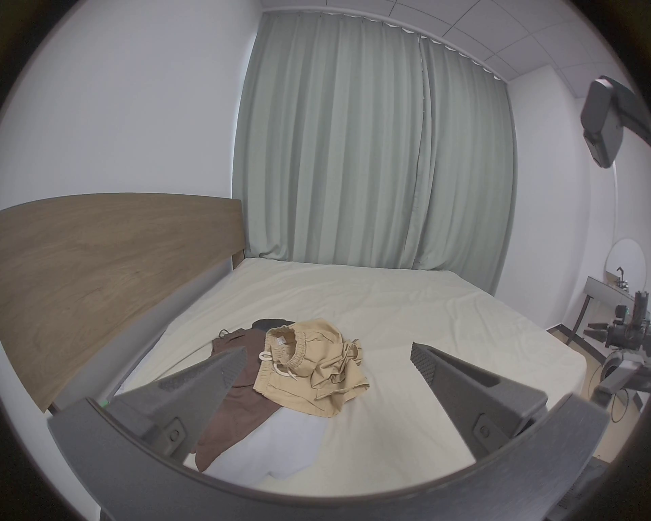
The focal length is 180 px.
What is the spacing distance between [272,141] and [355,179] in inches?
27.73

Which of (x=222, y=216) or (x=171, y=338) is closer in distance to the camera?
(x=171, y=338)

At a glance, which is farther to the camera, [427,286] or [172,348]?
[427,286]

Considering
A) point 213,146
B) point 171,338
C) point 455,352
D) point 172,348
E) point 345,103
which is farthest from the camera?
point 345,103

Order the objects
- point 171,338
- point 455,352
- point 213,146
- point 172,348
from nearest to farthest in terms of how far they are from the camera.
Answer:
point 172,348 → point 171,338 → point 455,352 → point 213,146

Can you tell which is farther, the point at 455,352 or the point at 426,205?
the point at 426,205

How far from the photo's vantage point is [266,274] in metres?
1.103

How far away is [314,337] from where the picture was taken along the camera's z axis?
1.445 feet

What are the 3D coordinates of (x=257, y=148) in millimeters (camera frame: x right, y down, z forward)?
(-510, -839, 1122)

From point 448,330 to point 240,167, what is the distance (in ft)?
5.412

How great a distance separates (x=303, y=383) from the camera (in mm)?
373

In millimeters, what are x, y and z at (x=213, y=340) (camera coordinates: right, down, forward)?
(-357, 254, 473)

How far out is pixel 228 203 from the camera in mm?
1050

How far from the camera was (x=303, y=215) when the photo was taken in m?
1.370

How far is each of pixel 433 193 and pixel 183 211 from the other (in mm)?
1775

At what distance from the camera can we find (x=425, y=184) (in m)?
1.271

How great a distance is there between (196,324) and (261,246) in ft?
2.895

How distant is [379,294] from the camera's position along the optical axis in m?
0.987

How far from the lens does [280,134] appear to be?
3.687 ft

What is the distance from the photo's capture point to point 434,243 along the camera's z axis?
1460 millimetres

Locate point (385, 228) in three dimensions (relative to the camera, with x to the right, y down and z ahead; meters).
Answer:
(0.519, -0.278, 1.460)

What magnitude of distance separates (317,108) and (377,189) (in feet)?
2.662

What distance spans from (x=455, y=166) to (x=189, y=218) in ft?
6.587
